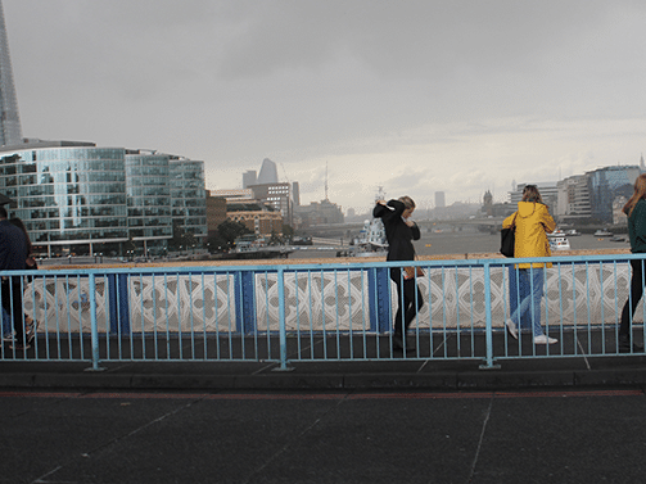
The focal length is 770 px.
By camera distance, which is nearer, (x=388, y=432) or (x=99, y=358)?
(x=388, y=432)

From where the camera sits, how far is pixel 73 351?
10.4m

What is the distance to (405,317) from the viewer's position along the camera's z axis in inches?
357

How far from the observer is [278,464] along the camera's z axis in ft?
17.6

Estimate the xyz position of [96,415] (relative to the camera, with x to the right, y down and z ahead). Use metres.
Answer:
(-2.07, 1.59, 7.13)

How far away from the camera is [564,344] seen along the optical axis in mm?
9344

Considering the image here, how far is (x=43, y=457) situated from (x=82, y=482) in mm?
802

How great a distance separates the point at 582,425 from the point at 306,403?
2537mm

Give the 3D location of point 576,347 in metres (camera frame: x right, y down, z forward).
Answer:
(2.78, 1.16, 8.47)

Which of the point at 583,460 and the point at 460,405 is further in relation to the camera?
the point at 460,405

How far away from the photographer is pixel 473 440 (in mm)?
5758

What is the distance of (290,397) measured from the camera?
7.66 metres

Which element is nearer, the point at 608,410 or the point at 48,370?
the point at 608,410

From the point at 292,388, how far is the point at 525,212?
3646mm

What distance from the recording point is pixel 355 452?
5.58m

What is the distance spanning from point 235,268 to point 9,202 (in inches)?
189

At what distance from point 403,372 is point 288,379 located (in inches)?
48.0

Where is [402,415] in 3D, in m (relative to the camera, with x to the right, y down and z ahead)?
(0.69, 1.50, 6.70)

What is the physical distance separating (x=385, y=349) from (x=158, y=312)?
3.93 m

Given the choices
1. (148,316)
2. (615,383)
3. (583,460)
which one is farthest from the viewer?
(148,316)

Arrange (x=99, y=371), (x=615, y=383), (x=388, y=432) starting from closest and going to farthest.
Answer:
(x=388, y=432)
(x=615, y=383)
(x=99, y=371)

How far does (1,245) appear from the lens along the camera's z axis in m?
10.3

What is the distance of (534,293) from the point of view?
9153 millimetres
